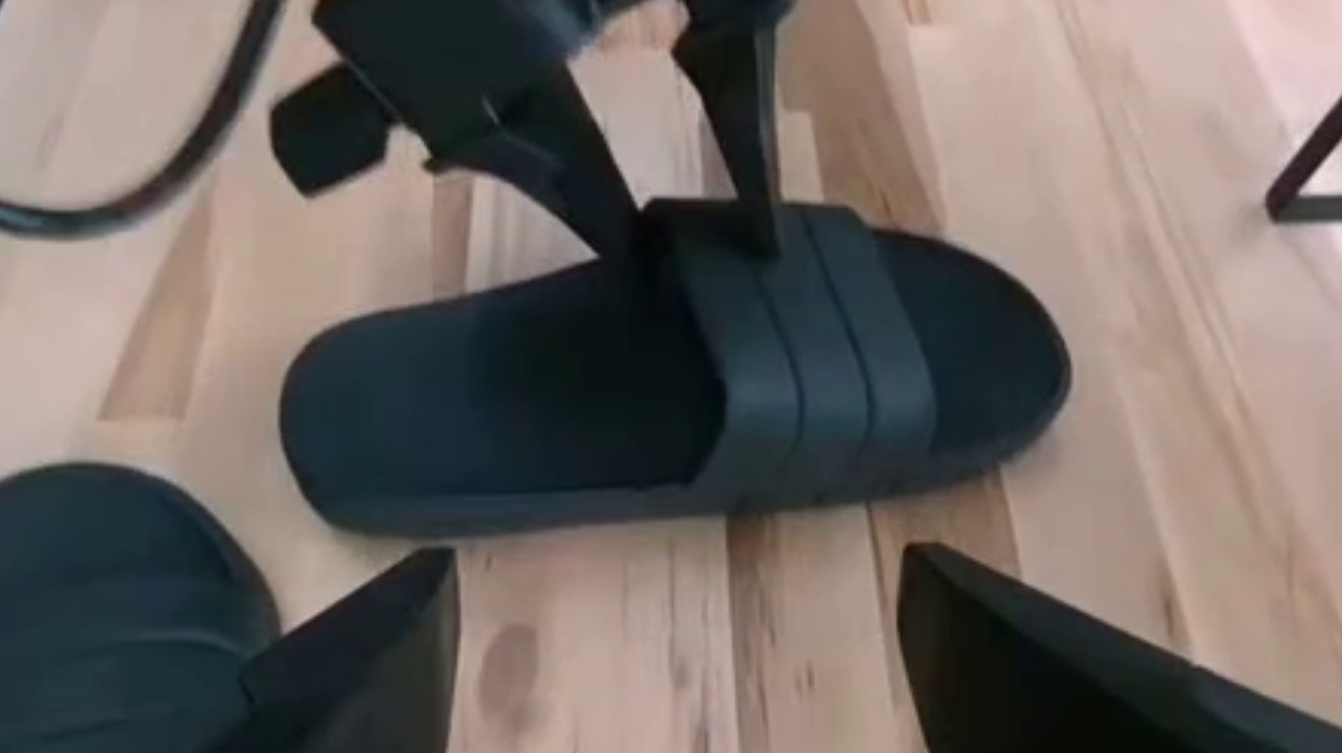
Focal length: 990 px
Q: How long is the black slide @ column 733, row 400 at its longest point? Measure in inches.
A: 9.4 inches
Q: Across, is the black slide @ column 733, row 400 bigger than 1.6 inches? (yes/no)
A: yes
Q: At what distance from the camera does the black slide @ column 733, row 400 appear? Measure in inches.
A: 10.3 inches
